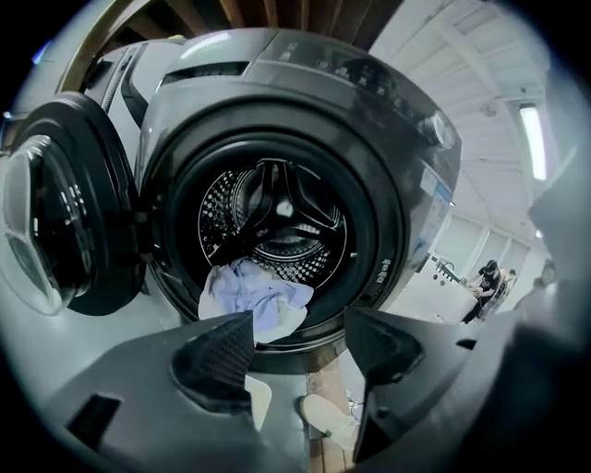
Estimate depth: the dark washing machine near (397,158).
About 5.9 inches.
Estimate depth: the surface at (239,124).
About 5.5 inches.
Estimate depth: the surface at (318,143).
About 6.0 inches.
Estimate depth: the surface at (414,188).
About 6.4 inches.
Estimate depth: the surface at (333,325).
About 10.9 inches.
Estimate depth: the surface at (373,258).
About 8.4 inches.
